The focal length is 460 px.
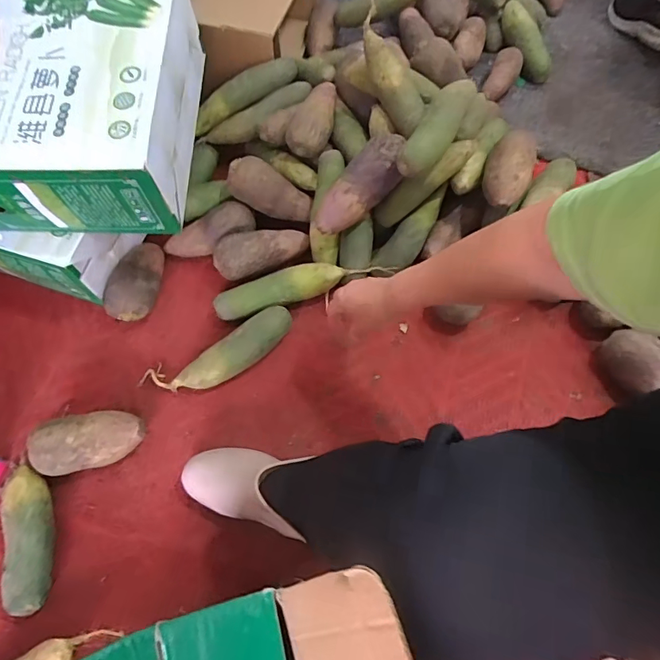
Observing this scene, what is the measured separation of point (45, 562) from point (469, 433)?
583 mm

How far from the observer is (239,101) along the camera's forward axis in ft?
2.816

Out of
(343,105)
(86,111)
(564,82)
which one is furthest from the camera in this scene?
(564,82)

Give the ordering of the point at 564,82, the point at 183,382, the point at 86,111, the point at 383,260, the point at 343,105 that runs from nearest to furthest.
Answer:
the point at 86,111 < the point at 183,382 < the point at 383,260 < the point at 343,105 < the point at 564,82

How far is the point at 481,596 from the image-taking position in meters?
0.230

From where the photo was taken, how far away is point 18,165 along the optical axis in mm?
524

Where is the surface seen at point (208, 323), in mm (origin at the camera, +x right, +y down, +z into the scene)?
(-203, -11, 760)

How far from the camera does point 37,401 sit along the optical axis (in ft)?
2.278

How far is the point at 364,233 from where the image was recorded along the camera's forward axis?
0.755 metres

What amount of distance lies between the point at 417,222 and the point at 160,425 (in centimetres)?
52.0

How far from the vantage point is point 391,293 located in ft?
1.649

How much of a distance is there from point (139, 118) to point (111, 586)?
57.9 centimetres

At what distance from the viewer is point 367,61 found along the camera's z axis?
2.480ft

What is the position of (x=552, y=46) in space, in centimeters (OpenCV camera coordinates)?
(52.5, -66.8, 107.4)

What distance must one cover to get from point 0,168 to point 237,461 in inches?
17.59

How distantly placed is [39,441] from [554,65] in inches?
49.30

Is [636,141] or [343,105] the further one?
[636,141]

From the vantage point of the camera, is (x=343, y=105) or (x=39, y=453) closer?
(x=39, y=453)

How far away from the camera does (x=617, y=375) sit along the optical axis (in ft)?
2.236

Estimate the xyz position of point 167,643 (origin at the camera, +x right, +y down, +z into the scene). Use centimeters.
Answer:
(-8.7, 16.8, 24.3)

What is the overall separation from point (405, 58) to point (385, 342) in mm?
549

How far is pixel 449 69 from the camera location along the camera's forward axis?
83.9cm

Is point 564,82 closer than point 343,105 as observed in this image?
No
